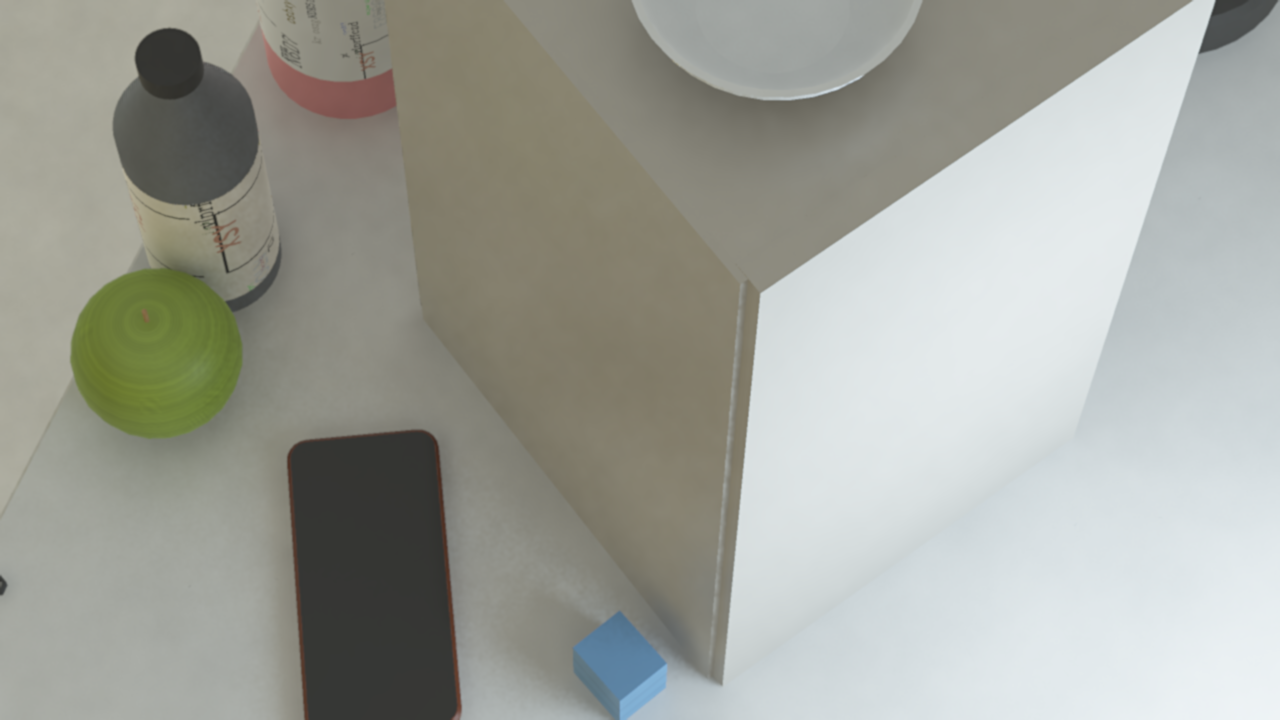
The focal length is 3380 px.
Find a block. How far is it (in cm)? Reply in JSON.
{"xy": [619, 667], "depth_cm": 158.7}
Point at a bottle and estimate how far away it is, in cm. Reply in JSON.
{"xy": [197, 170], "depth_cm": 156.4}
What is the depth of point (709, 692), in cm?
161.9
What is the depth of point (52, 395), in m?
2.338
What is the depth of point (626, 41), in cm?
126.0
